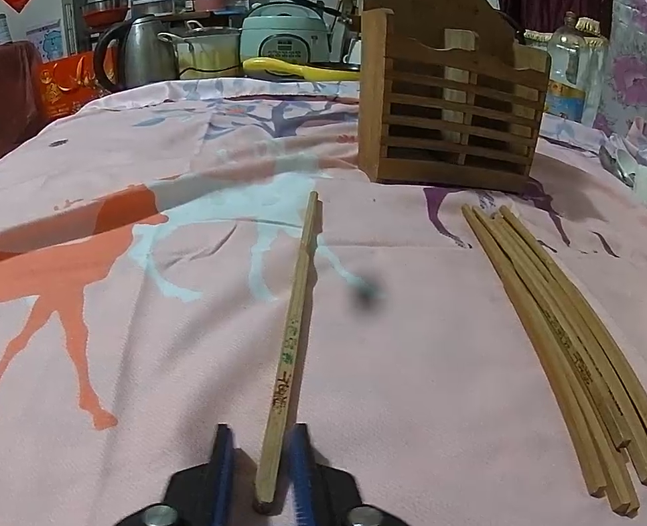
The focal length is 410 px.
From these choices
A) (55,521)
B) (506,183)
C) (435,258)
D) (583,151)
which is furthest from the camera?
(583,151)

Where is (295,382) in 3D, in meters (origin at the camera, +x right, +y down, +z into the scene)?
(-0.010, 0.043, 0.143)

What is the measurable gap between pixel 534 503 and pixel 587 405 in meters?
0.059

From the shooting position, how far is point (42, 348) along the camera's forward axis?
5.58 inches

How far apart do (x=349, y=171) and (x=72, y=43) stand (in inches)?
93.62

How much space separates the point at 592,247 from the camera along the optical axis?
27.5 cm

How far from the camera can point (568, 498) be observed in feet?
0.354

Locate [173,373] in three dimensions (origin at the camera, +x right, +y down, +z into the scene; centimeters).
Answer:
(-5.5, 4.0, 13.9)

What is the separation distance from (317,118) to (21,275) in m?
0.369

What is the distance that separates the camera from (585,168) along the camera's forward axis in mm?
486

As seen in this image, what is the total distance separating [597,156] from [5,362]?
2.592ft

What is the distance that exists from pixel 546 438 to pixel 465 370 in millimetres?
44

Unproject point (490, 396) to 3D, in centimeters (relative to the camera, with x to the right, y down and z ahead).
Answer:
(6.7, 4.9, 14.6)

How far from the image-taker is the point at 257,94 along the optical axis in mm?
581

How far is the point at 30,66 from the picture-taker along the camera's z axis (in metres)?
1.516

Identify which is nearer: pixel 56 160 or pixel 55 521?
pixel 55 521

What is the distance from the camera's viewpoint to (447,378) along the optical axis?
5.99 inches

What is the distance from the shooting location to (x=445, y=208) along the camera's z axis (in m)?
0.280

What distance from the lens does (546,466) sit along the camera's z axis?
119 mm

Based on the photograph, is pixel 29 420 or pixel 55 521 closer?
pixel 55 521

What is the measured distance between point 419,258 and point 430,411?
0.105 m

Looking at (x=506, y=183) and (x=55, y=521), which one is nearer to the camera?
(x=55, y=521)

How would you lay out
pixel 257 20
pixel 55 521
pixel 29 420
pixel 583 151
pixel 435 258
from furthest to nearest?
pixel 257 20
pixel 583 151
pixel 435 258
pixel 29 420
pixel 55 521
